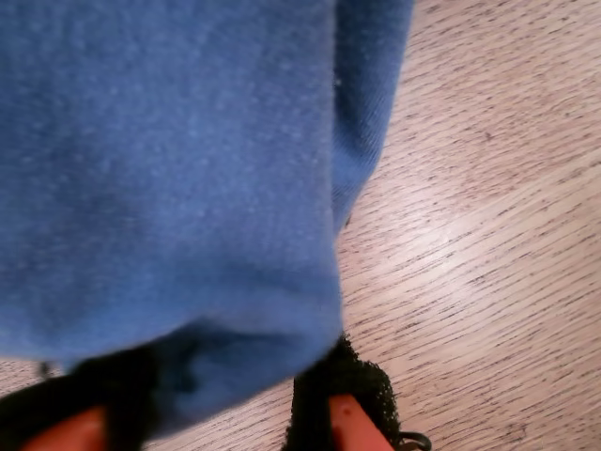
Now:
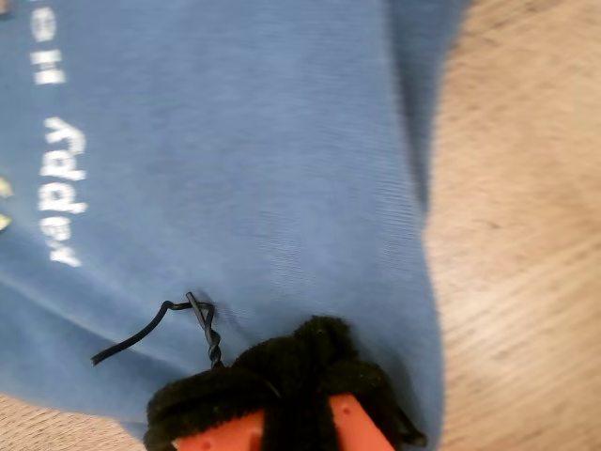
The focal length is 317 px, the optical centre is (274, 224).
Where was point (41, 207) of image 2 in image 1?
out of view
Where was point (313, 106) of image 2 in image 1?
out of view
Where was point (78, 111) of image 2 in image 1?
out of view
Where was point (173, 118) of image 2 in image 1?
out of view
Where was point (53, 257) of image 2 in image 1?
out of view
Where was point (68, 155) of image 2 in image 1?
out of view
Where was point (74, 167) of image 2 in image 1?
out of view
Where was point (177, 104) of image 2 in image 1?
out of view
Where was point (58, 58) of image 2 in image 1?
out of view
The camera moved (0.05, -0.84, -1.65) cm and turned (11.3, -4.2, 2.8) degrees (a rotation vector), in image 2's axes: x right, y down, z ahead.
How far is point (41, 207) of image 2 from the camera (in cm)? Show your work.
Match in image 1: out of view, so can't triangulate
Depth by eye ≈ 11.2 cm
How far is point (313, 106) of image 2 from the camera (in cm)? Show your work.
Match in image 1: out of view, so can't triangulate
Depth by eye ≈ 9.0 cm
